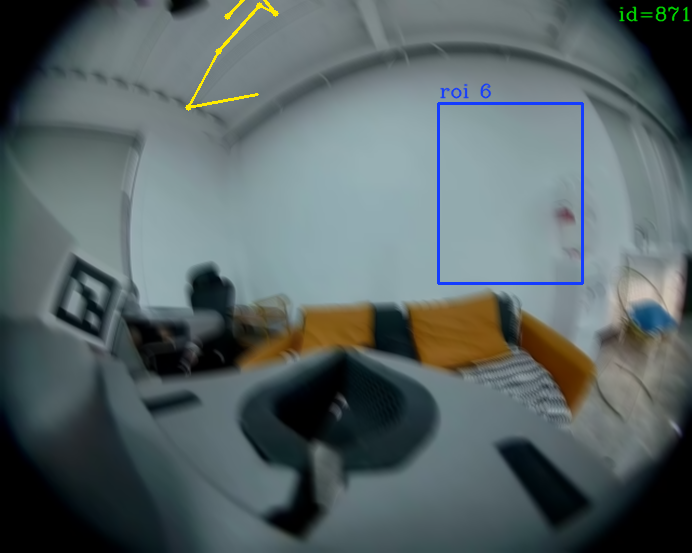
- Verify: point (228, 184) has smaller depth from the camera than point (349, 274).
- no
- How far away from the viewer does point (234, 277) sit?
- about 1592 mm
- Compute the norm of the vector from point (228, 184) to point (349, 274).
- about 1830 mm
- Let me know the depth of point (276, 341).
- about 1007 mm
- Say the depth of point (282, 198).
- about 1291 mm
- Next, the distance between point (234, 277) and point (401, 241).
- about 1711 mm
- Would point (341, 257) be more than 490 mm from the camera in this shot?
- yes
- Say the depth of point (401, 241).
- about 988 mm
